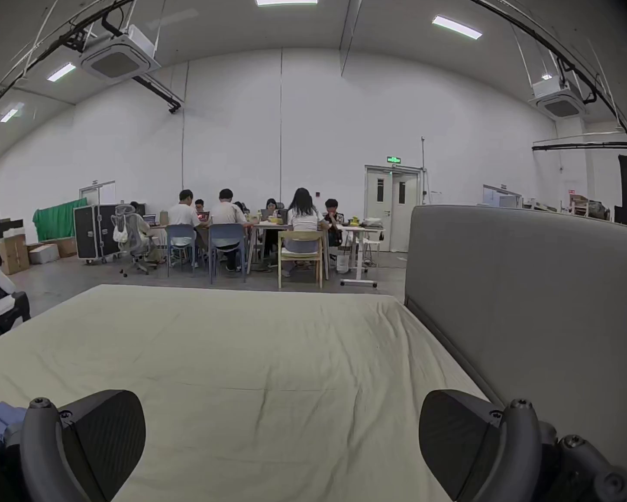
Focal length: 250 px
point (x=253, y=74) z distance from camera ... 536 cm
depth of point (x=117, y=180) ... 552 cm
point (x=113, y=163) depth from viewpoint ... 542 cm
point (x=308, y=132) depth estimate ... 572 cm
range point (x=335, y=204) to point (x=198, y=195) ... 368 cm
point (x=335, y=204) depth (from camera) ... 436 cm
